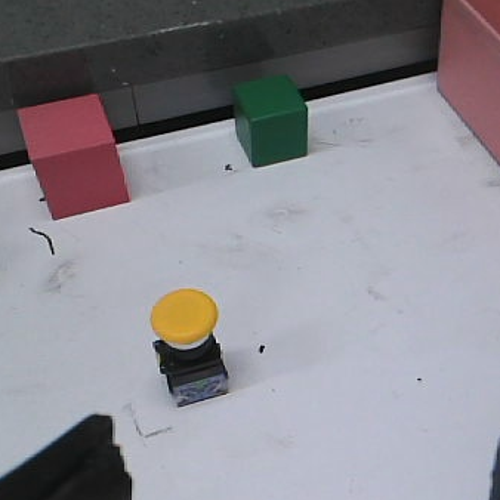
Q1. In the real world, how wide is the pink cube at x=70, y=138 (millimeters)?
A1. 57 millimeters

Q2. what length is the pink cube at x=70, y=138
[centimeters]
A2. 8.2 centimeters

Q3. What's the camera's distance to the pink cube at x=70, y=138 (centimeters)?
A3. 51.7 centimeters

